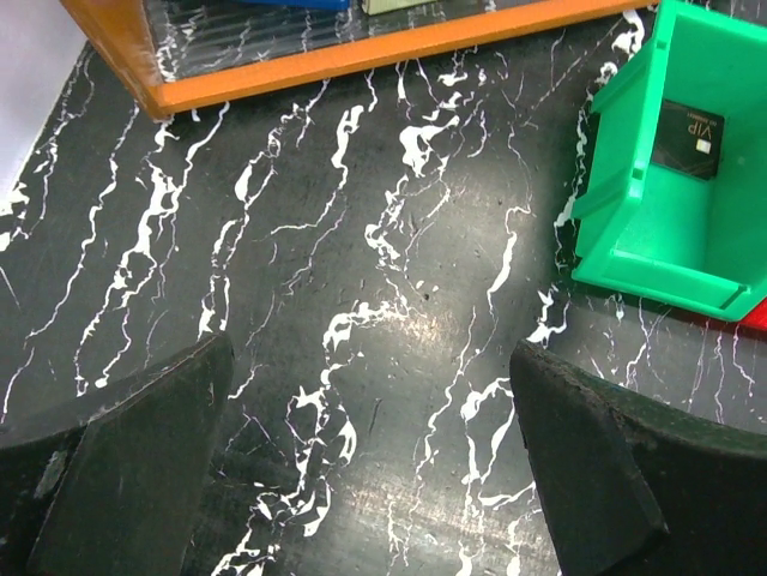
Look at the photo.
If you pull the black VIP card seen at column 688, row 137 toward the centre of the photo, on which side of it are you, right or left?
Left
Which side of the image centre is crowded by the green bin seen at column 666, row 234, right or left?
Right
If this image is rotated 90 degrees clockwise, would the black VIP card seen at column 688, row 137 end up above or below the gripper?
Below
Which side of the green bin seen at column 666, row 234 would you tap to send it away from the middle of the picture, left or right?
Left
